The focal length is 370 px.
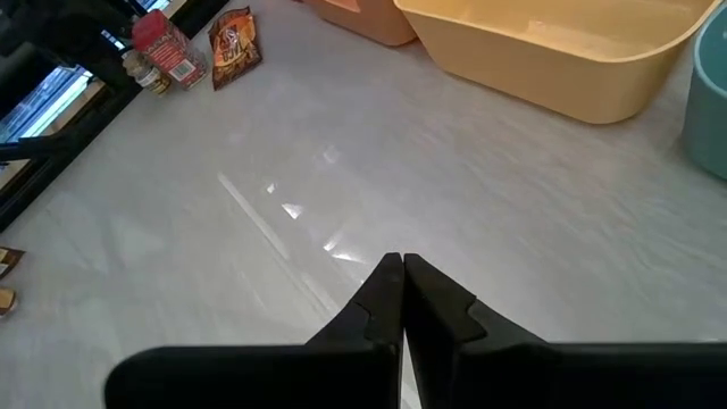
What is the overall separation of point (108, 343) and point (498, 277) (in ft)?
1.254

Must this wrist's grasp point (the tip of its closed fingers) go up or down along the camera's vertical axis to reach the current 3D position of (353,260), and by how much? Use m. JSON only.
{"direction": "down", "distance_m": 0.026}

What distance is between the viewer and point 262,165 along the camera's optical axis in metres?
0.390

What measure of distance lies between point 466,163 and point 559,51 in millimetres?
106

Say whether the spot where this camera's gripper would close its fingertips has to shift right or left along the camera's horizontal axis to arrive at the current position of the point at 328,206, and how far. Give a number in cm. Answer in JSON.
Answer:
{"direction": "left", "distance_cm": 4.7}

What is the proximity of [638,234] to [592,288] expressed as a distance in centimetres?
4.4

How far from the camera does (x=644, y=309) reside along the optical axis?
0.676ft

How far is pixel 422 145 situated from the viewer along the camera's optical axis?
317mm

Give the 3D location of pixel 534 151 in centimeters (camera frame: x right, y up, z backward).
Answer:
(12.3, 4.0, -27.3)

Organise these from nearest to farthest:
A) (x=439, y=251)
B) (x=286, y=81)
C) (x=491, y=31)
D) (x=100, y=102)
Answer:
(x=491, y=31) < (x=439, y=251) < (x=286, y=81) < (x=100, y=102)

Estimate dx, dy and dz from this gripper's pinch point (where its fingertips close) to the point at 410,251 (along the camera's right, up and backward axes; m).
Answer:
(0.021, -0.017, -0.170)

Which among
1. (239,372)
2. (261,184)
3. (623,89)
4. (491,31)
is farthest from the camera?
(261,184)

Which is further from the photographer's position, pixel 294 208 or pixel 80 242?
pixel 80 242

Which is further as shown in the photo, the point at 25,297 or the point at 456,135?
the point at 25,297

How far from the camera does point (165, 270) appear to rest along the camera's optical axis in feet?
1.248

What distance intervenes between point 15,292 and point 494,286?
0.598 meters

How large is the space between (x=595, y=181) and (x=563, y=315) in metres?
0.093

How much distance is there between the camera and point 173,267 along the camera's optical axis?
0.378m

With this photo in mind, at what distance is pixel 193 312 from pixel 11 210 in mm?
460

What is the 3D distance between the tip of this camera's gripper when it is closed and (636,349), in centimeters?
7.5

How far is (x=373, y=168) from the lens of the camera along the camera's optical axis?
327 mm

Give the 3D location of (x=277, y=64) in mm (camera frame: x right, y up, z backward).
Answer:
(-115, 178, -462)

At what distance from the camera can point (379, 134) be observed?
0.341 metres

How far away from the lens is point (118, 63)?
1.779 ft

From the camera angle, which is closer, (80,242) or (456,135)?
(456,135)

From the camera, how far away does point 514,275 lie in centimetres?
24.2

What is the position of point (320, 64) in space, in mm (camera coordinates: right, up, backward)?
(-56, 163, -425)
